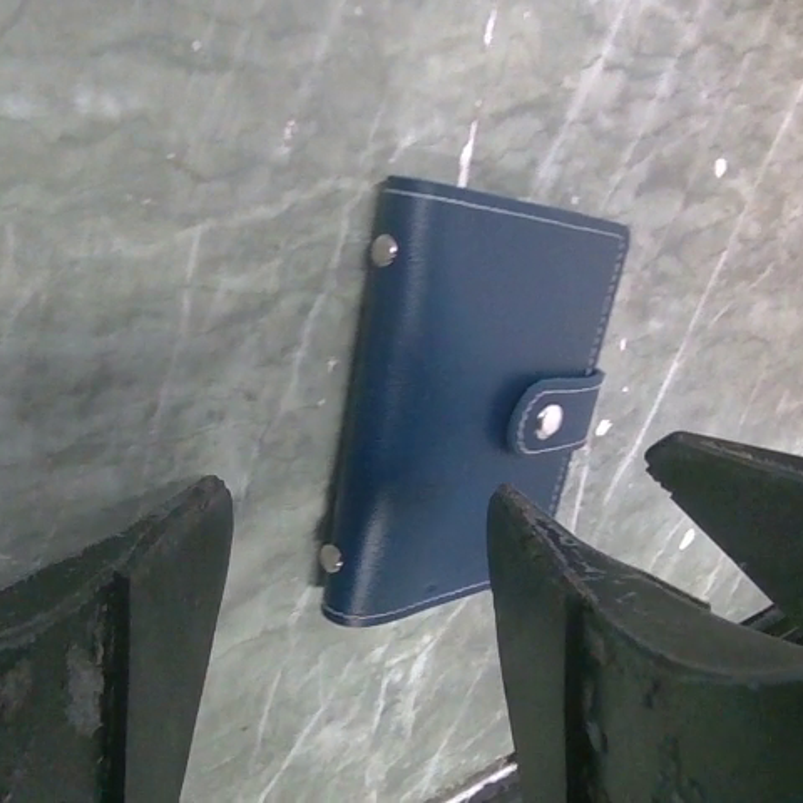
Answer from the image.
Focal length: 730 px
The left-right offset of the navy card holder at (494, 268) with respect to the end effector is 3.0 centimetres right.
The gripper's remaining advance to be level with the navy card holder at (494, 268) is 4.7 centimetres.
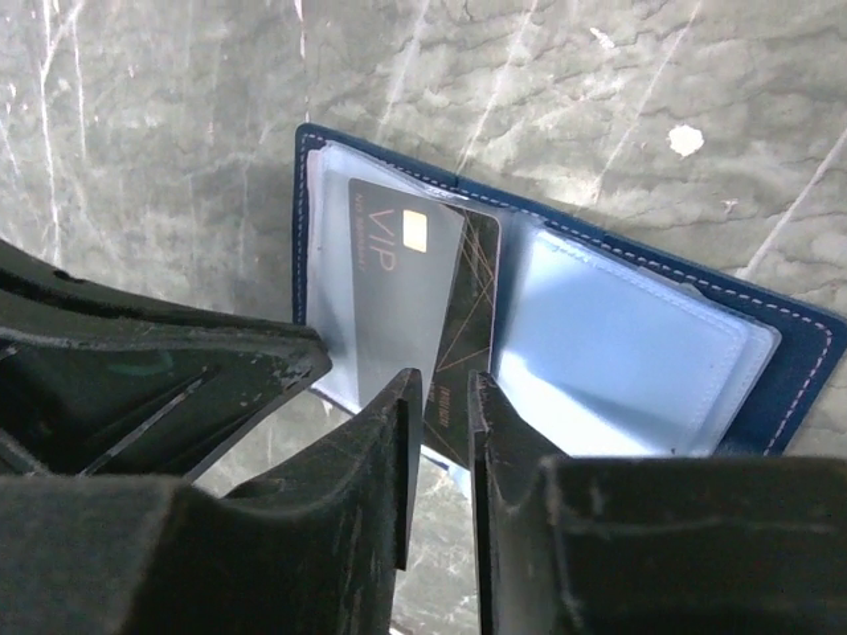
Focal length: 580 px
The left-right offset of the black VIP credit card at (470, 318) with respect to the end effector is 0.7 centimetres right.
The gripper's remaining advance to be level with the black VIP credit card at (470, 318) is 2.1 centimetres.
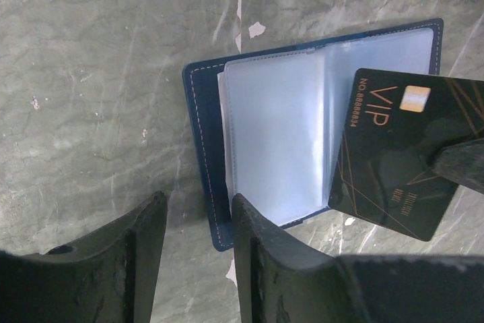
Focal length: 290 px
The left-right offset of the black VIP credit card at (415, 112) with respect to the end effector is 9.9 centimetres right.
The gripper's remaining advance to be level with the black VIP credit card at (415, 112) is 2.1 centimetres.
